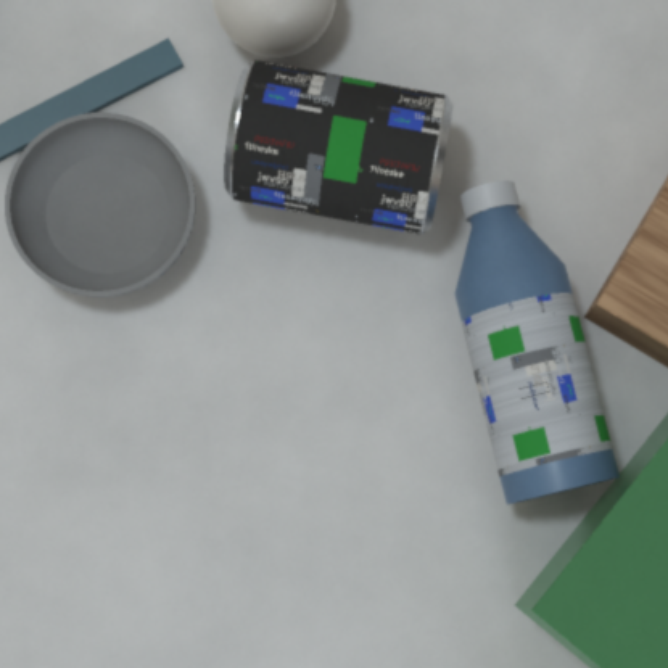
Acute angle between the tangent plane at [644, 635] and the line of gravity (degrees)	90
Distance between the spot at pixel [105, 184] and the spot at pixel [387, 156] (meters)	0.17
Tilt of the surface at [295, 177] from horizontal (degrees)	47
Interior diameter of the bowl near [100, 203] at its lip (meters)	0.09
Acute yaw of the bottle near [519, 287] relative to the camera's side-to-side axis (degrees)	77
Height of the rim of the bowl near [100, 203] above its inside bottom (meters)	0.02
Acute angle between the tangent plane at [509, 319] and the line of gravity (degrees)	71
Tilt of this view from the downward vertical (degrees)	9
